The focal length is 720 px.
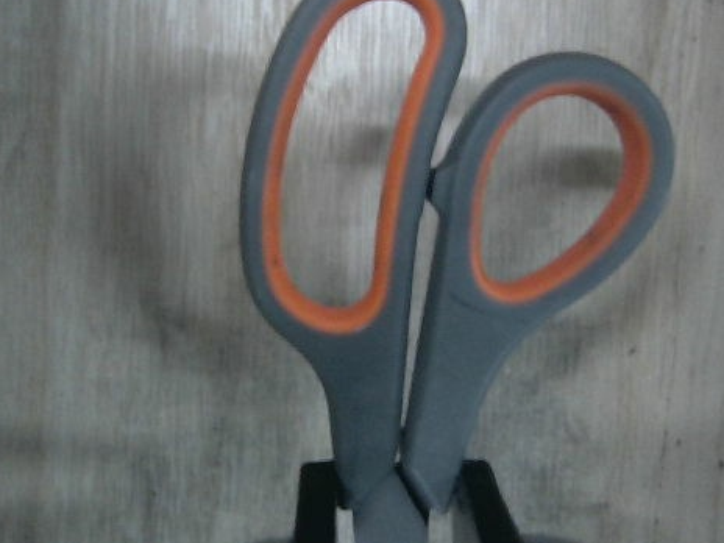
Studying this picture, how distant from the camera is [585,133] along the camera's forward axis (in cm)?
17.5

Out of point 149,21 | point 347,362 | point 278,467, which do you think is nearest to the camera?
point 347,362

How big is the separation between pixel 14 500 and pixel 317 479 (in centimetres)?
8.1

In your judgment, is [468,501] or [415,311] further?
[415,311]

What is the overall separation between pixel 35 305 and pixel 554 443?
13.2 centimetres

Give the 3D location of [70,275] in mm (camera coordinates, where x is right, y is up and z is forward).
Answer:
(-68, -1, 168)

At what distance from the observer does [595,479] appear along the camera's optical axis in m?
0.191

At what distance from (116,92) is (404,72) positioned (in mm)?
67

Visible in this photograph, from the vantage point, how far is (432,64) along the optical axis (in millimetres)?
132

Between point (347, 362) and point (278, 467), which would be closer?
point (347, 362)

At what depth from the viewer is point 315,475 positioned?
0.498 ft

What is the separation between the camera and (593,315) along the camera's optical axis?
184 mm

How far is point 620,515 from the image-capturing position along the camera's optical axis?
0.636 feet

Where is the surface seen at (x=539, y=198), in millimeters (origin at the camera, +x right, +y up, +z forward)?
(43, 18, 176)

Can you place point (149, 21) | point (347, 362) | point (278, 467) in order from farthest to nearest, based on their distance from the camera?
point (278, 467) > point (149, 21) > point (347, 362)

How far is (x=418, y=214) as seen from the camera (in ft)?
0.444

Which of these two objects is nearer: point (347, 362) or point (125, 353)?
point (347, 362)

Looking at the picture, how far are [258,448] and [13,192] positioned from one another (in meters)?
0.084

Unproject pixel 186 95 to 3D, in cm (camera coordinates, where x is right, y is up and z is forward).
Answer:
(-4.0, 4.0, 16.4)

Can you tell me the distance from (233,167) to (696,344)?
121mm

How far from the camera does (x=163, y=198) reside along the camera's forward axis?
0.167m

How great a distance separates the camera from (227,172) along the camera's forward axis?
0.550 feet

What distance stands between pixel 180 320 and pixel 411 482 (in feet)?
0.217
